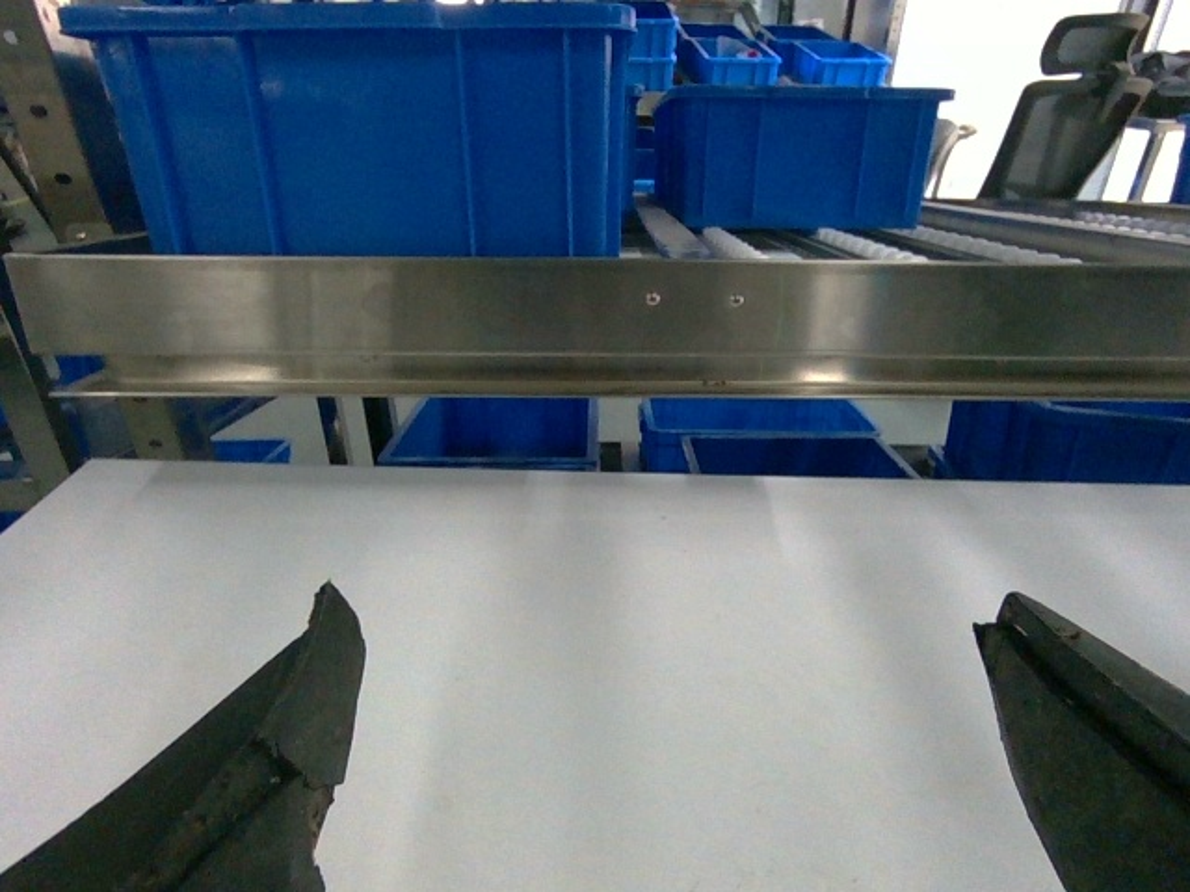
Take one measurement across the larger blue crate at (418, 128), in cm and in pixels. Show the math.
Actual size: about 32.9 cm
Edge pixels: (119, 128), (620, 128)
Size in pixels = 620 - 119 = 501 px
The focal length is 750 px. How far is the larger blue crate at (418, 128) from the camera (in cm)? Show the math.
Depth = focal length * actual size / size in pixels = 750 * 32.9 / 501 = 49.3 cm
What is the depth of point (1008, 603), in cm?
10.0
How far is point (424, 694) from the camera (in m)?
0.419
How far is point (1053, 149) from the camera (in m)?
2.015
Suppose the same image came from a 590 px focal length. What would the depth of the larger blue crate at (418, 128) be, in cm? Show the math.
Depth = focal length * actual size / size in pixels = 590 * 32.9 / 501 = 38.7 cm
